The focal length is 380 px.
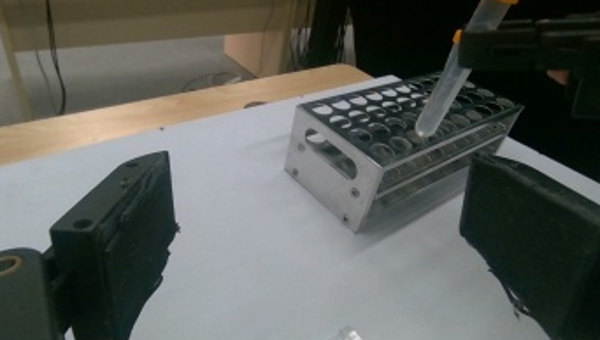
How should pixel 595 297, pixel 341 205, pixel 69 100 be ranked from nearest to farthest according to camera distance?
pixel 595 297 → pixel 341 205 → pixel 69 100

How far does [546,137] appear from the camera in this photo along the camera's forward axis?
3.522 ft

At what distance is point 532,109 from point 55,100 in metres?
1.77

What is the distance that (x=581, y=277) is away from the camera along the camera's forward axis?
69 millimetres

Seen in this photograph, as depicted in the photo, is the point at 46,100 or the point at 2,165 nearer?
the point at 2,165

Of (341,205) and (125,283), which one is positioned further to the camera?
(341,205)

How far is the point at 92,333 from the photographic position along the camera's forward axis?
6.8 cm

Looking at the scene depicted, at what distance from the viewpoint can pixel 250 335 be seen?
0.24m

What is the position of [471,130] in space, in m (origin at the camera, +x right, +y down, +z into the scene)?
(0.159, -0.037, 0.364)

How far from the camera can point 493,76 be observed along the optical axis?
1.14 meters

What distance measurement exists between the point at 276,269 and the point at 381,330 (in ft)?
0.28

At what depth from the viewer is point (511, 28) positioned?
239mm

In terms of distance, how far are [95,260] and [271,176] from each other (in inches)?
12.30

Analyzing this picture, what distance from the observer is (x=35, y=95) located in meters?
1.57

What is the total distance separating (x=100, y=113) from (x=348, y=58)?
1.41 metres

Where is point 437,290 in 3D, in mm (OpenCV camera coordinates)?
(105, 92, 298)

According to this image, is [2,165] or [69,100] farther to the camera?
[69,100]

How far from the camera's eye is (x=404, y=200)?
0.37 m

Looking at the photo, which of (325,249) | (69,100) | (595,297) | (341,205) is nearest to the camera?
(595,297)

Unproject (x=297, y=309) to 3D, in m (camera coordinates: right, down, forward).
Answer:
(-0.002, 0.096, 0.263)

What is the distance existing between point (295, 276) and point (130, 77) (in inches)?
77.58

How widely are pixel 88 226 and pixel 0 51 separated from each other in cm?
255.7

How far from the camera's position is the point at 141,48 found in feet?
7.49
